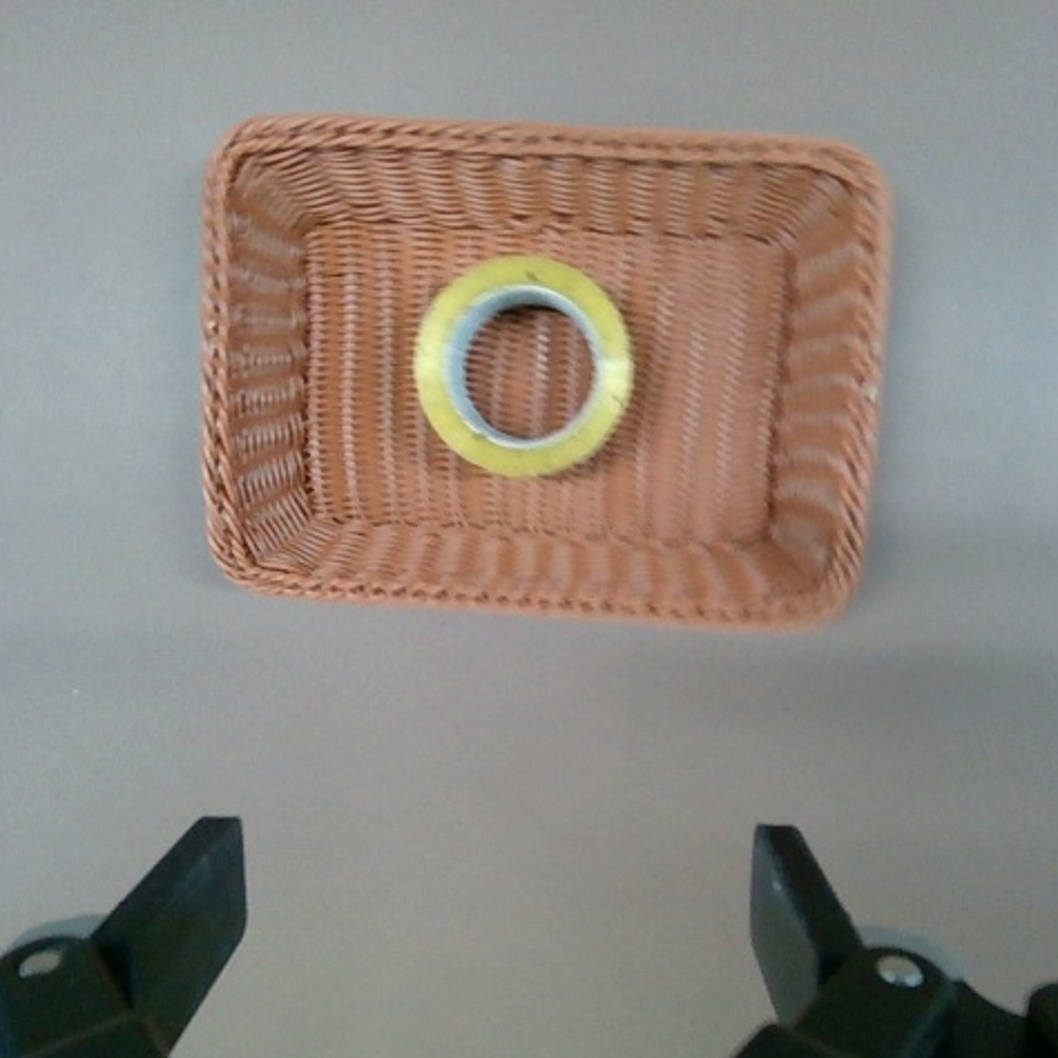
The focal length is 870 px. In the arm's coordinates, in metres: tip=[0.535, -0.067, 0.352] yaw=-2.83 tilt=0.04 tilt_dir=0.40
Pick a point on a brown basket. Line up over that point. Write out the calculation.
Brown basket: at (737, 246)
Spot straight below the gripper: (560, 610)
Error right in the image ~ 0.100 m
Error up in the image ~ 0.198 m
Image right, in the arm's axes = (cos(yaw), sin(yaw)) = (cos(-2.83), sin(-2.83)) = (-0.952, -0.307)
Image up, in the arm's axes = (-sin(yaw), cos(yaw)) = (0.307, -0.952)
Move = error right * image right + error up * image up = 0.100 * (-0.952, -0.307) + 0.198 * (0.307, -0.952) = (-0.034, -0.219) m
New position = tip + move = (0.535, -0.067) + (-0.034, -0.219) = (0.501, -0.286) m
Length of the move = sqrt((-0.034)**2 + (-0.219)**2) = 0.222 m
Lined up before moving (within 0.02 m)? 0.222 >= 0.02, so no
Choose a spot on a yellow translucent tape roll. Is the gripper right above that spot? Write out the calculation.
Yellow translucent tape roll: at (498, 284)
Spot straight below the gripper: (560, 610)
Error right in the image ~ -0.028 m
Error up in the image ~ 0.170 m
Image right, in the arm's axes = (cos(yaw), sin(yaw)) = (cos(-2.83), sin(-2.83)) = (-0.952, -0.307)
Image up, in the arm's axes = (-sin(yaw), cos(yaw)) = (0.307, -0.952)
Move = error right * image right + error up * image up = -0.028 * (-0.952, -0.307) + 0.170 * (0.307, -0.952) = (0.079, -0.153) m
New position = tip + move = (0.535, -0.067) + (0.079, -0.153) = (0.614, -0.220) m
Length of the move = sqrt(0.079**2 + (-0.153)**2) = 0.172 m
Lined up (within 0.02 m)? 0.172 >= 0.02, so no
